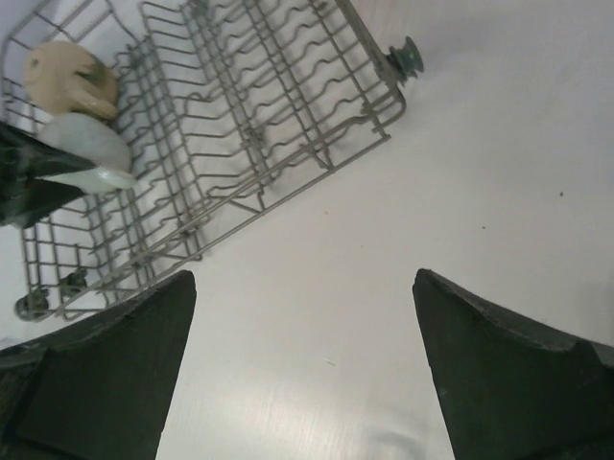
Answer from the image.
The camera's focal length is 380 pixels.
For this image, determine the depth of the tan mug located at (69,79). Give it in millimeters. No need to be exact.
471 mm.
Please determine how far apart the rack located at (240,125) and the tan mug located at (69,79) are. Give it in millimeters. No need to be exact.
233 mm.
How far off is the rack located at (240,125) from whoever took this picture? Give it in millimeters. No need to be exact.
446 mm.
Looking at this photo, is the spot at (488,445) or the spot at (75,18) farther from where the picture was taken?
The spot at (75,18).
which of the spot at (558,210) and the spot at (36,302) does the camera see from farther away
The spot at (36,302).
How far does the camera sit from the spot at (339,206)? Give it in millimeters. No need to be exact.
378 mm.
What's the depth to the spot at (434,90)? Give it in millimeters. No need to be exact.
360 mm.
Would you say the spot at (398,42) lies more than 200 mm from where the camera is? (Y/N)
Y.
